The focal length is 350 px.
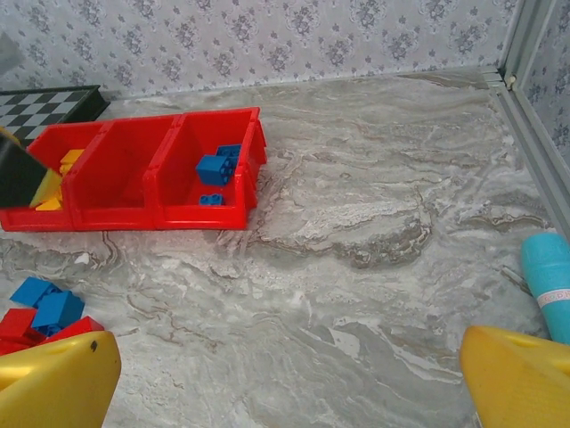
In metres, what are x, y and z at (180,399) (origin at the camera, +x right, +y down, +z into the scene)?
(-0.101, 0.175, 0.328)

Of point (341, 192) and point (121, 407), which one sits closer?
point (121, 407)

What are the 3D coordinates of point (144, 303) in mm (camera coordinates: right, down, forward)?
(-166, 104, 405)

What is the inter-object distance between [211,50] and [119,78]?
0.231 metres

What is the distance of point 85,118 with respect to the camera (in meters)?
0.695

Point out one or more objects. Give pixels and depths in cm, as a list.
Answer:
- cyan cylinder (548, 287): 30.7 cm
- tray (161, 217): 43.7 cm

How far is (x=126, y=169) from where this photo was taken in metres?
0.559

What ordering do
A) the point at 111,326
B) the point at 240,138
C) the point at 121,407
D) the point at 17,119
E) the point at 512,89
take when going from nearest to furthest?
1. the point at 121,407
2. the point at 111,326
3. the point at 240,138
4. the point at 512,89
5. the point at 17,119

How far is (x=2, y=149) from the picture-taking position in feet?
0.818

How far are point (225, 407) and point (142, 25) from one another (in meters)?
0.682

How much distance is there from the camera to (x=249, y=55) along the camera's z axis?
2.248 feet

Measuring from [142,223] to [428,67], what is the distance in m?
0.577

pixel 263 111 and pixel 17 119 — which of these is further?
pixel 17 119

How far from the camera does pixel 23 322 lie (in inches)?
14.87

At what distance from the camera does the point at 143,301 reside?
15.98 inches

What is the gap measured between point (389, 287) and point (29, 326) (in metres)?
0.392

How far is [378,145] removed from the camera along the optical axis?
0.518 meters

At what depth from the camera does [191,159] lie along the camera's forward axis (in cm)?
52.0
